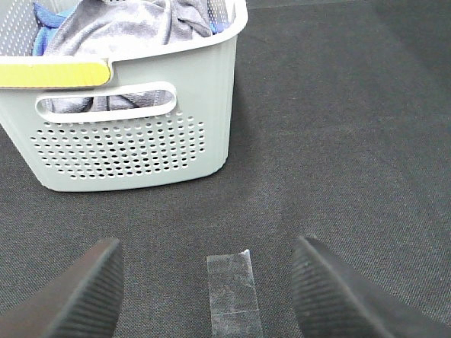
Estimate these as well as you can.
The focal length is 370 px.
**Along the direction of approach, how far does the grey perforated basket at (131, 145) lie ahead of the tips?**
25.3 cm ahead.

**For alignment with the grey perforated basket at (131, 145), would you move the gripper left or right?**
That's left.

